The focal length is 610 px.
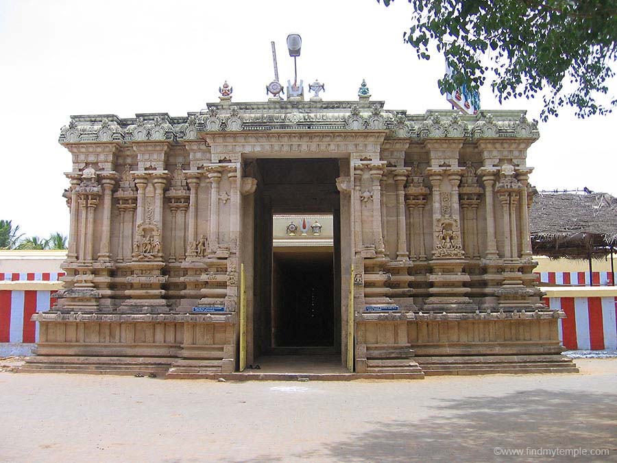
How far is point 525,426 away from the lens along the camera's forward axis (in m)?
7.98

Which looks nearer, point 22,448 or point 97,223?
point 22,448

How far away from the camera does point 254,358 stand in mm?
15992

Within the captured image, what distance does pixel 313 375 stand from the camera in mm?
12766

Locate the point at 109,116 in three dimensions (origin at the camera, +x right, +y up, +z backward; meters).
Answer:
(-5.22, 3.02, -15.91)

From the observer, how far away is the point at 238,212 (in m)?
14.0

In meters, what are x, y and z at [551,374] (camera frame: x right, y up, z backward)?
(5.37, -3.15, -13.41)

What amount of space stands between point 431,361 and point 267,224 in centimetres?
719

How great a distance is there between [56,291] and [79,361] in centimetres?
309

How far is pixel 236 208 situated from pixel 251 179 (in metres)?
0.87

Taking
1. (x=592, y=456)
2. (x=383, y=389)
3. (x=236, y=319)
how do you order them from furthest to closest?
(x=236, y=319), (x=383, y=389), (x=592, y=456)

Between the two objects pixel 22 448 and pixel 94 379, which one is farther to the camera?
pixel 94 379

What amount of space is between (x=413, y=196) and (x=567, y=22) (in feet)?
23.7

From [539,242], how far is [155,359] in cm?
1628

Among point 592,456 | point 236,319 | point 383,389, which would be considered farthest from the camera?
point 236,319

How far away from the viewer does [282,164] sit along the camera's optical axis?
18.6 metres

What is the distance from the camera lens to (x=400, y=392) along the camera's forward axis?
36.6 ft

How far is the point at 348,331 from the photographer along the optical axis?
13.7 metres

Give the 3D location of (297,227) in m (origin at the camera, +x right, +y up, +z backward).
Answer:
(-0.45, 0.17, -25.81)

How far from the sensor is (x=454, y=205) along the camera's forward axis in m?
14.7

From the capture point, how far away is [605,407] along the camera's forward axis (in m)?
9.16

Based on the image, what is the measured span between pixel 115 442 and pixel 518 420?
17.5 feet
